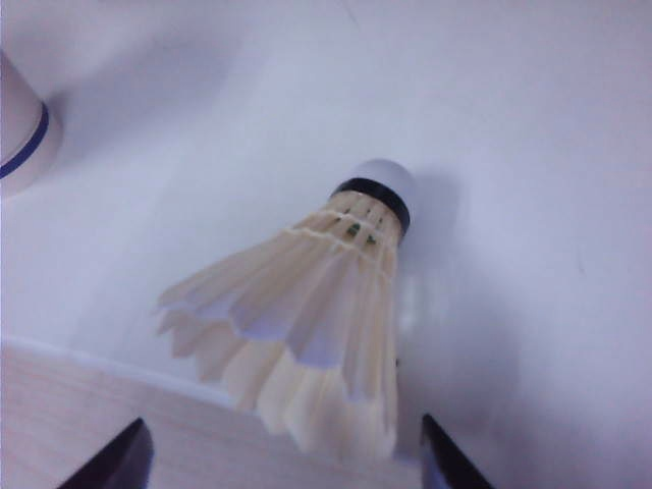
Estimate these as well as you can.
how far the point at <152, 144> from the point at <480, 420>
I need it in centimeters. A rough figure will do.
18cm.
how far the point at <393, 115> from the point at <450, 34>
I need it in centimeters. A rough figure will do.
5cm.
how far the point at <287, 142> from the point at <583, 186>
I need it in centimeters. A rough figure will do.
12cm.
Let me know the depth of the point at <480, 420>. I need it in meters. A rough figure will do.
0.13m.
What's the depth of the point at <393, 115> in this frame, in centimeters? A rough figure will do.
20cm.
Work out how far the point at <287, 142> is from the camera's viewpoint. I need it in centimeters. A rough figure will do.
20cm.
